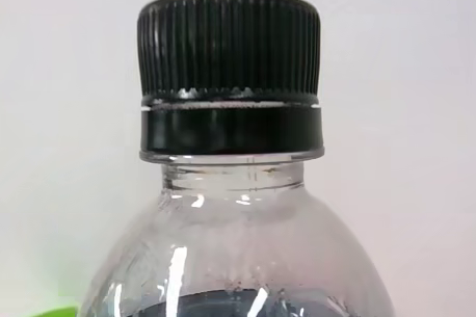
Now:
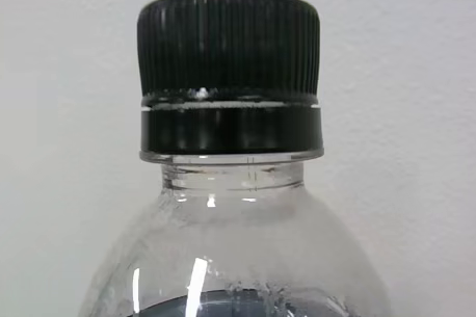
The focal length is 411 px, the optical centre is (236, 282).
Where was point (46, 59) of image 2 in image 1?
[106, 100]
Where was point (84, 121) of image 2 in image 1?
[129, 125]
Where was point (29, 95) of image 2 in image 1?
[100, 120]
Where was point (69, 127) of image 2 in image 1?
[122, 131]
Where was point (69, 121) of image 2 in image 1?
[122, 128]
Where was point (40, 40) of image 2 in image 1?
[102, 92]
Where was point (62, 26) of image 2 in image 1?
[113, 82]
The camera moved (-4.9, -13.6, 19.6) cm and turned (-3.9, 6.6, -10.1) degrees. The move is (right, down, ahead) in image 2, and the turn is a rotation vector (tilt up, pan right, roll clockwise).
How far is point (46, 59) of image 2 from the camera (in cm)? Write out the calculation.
Match in image 1: (106, 100)
Lens distortion: small
With the camera's turn undone = (106, 100) rotated by (3.9, -6.6, 10.1) degrees = (86, 31)
Disparity in x = 86 - 46 = 40 px
Pixels from centre = 86 - 236 = -150 px
Depth = (focal length * move right - pixels from centre * move ahead) / disparity = (411 * (-4.9) - (-150) * 19.6) / 40 = (-2013.9 - (-2940)) / 40 = 926.1 / 40 = 23.2 cm
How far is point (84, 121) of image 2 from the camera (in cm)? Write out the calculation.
Match in image 1: (129, 125)
Lens distortion: small
With the camera's turn undone = (129, 125) rotated by (3.9, -6.6, 10.1) degrees = (107, 64)
Disparity in y = 64 - 121 = -57 px
Pixels from centre = 64 - 282 = -218 px
Depth = (focal length * move down - pixels from centre * move ahead) / disparity = (411 * (-13.6) - (-218) * 19.6) / (-57) = (-5589.6 - (-4272.8)) / (-57) = -1316.8 / (-57) = 23.1 cm
